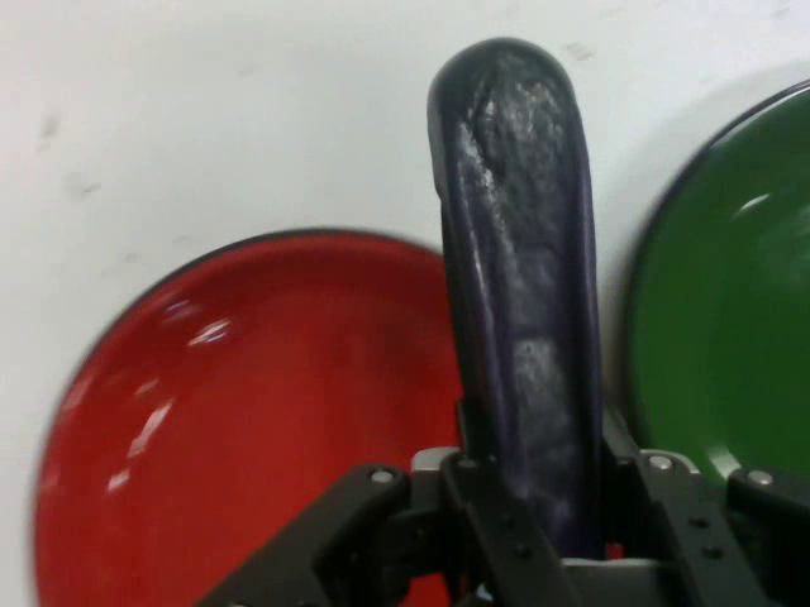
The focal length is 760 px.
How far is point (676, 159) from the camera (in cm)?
32.4
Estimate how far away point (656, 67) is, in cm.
33.2
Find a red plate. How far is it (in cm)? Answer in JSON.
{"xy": [287, 361], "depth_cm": 33.6}
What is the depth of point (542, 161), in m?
0.154
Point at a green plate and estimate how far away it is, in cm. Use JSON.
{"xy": [718, 304], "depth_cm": 30.4}
